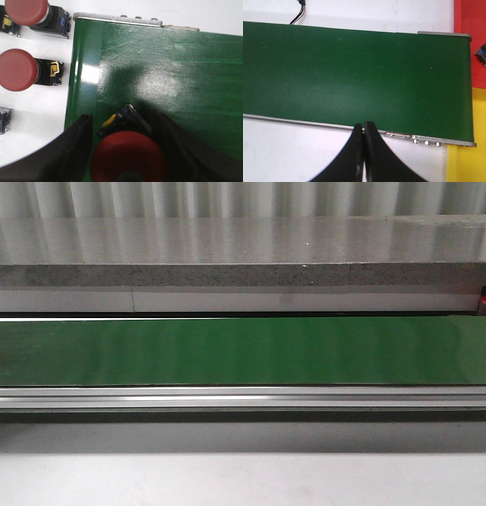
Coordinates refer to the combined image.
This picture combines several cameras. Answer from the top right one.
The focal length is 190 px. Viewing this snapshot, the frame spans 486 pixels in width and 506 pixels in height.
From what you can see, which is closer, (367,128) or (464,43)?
(367,128)

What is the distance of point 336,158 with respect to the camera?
0.248 feet

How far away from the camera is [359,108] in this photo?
0.255 m

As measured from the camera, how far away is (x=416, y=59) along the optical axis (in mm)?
272

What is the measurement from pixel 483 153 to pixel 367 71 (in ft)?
0.719

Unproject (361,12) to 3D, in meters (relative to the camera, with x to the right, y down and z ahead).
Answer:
(-0.003, -0.152, 0.385)

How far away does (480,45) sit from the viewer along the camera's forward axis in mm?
348

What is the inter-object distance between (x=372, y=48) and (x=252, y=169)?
0.274 m

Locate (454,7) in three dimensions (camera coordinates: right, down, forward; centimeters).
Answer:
(16.6, -14.5, 34.4)

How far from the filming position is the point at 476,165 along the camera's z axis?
28.6 centimetres

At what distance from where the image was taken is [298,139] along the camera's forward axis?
1.035ft

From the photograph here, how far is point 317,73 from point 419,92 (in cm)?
14.8

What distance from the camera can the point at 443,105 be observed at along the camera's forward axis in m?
0.249

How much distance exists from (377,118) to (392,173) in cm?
18.5

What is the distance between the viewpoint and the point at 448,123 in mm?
241

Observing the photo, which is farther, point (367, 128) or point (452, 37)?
point (452, 37)

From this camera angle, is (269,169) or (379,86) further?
(269,169)
